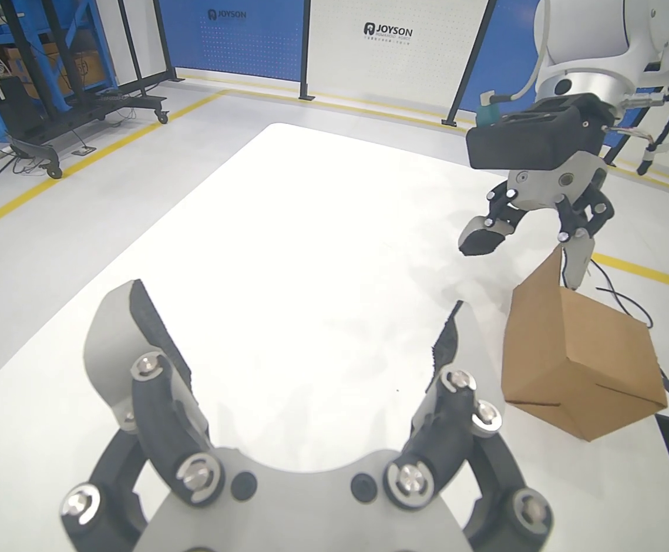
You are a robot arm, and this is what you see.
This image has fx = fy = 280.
Question: For the spot at (201, 45) and the spot at (131, 161), whose distance to the camera is larger? Format: JSON
Answer: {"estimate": "spot at (201, 45)"}

Question: Distance from camera to the spot at (466, 231): does it exceed 0.47 m? Format: JSON
Answer: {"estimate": false}

Question: For the log: distance between the spot at (466, 231) and the spot at (56, 142) in meters? Round it. Format: JSON
Answer: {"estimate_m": 2.7}

Question: Q: distance between the spot at (189, 175) and the spot at (122, 140) in meters? Round it. Format: JSON
Answer: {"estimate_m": 0.8}

Question: From this vantage point, how far off is the spot at (292, 113) in meters? Round it. Format: JSON
Answer: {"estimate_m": 2.6}

Question: From the camera, how far is the spot at (189, 175) in meters? Round it. Format: JSON
Answer: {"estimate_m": 1.6}

